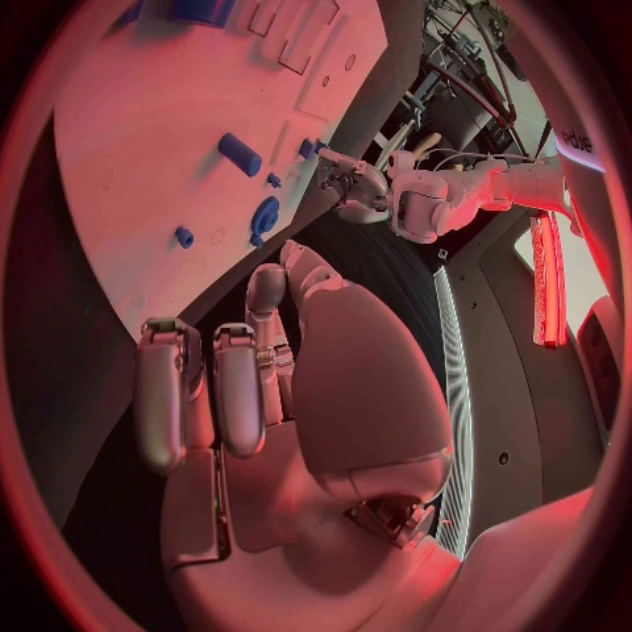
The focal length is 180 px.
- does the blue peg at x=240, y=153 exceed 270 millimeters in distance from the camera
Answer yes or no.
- no
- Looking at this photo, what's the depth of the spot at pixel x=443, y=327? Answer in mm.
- 2166 millimeters
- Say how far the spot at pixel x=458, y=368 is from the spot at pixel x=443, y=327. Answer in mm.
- 631 millimeters
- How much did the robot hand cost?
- The photo can't show what the robot hand cost.
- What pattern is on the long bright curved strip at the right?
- It has a pattern of fine, closely spaced light and dark stripes.
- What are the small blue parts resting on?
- They are resting on a pale board or tabletop that looks pinkish in the red light.
